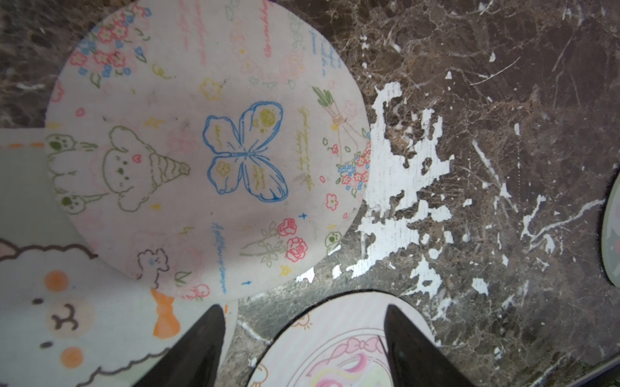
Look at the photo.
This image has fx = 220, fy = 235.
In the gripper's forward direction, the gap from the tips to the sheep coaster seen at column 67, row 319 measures 1.2 cm.
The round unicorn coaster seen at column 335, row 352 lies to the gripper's right.
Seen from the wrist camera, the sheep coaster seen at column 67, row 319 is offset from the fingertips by 12.6 cm to the left.
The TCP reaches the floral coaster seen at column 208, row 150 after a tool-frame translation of 5.6 cm to the left, 5.1 cm up and 6.1 cm forward.
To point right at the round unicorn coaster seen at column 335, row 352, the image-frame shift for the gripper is down.
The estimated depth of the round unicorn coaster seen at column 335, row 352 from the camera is 16.7 cm.
